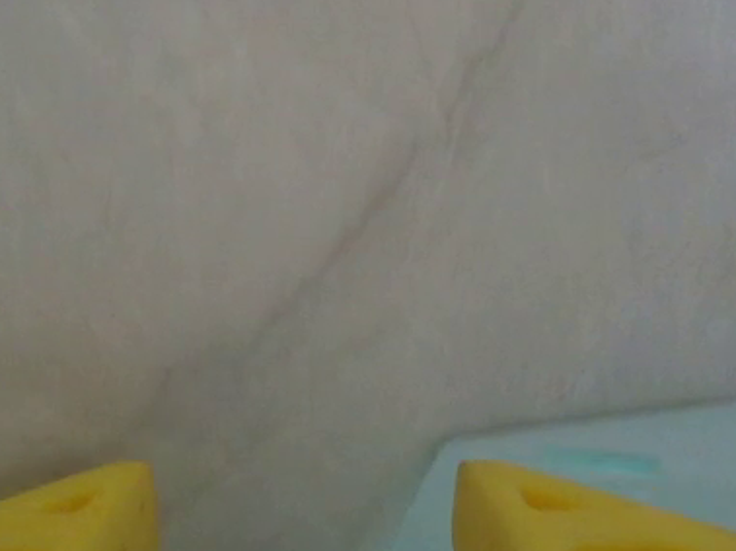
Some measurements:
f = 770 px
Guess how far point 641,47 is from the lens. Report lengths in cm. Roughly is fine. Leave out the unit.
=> 20
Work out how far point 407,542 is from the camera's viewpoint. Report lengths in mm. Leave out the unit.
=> 140
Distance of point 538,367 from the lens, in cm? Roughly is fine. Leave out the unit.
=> 17
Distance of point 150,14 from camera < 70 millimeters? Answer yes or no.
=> No.
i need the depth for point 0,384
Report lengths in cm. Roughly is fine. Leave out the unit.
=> 9
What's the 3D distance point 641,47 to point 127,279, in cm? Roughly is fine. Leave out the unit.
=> 16
